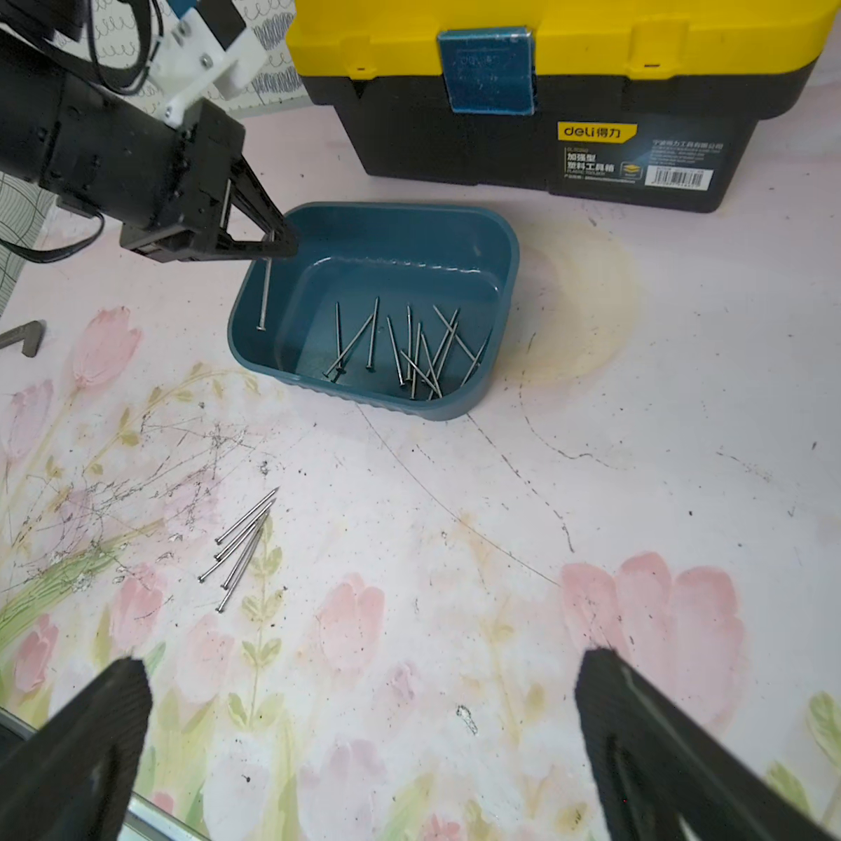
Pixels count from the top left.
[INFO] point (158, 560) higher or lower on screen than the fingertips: Higher
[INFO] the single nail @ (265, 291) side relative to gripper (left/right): Left
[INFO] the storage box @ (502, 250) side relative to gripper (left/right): Right
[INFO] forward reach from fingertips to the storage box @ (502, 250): 33 centimetres
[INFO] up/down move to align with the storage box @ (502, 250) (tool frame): 3 centimetres up
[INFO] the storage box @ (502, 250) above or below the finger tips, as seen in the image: Above
